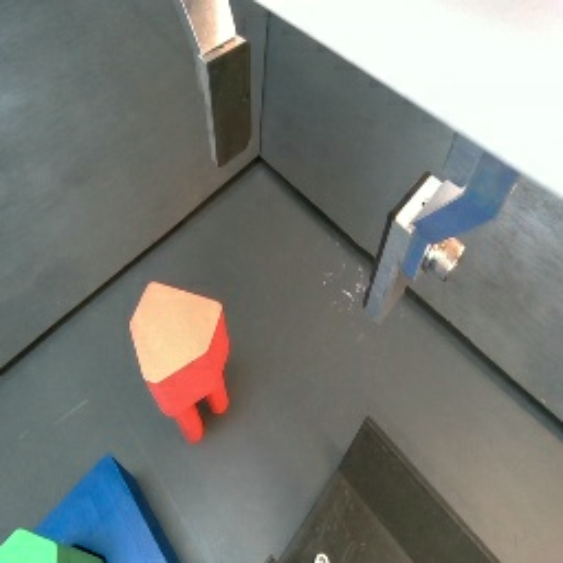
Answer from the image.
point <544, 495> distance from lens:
0.256 m
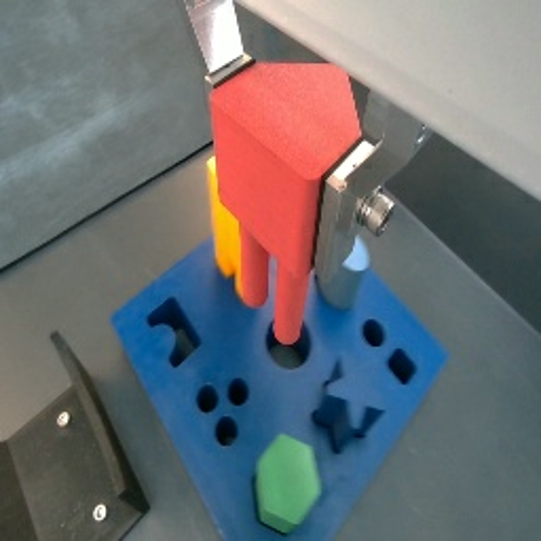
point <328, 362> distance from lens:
0.299 m
